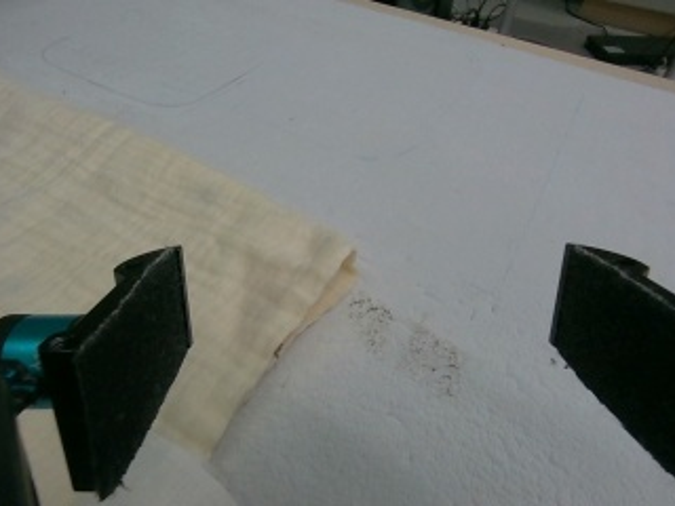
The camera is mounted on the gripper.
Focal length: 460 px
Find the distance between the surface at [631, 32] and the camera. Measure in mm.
2047
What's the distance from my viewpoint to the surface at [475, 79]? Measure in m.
0.327
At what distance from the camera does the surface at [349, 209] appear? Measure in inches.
8.9
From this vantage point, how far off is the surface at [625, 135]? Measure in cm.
28.8
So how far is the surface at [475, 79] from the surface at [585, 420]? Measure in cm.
24.7
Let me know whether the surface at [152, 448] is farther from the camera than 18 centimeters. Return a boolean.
False
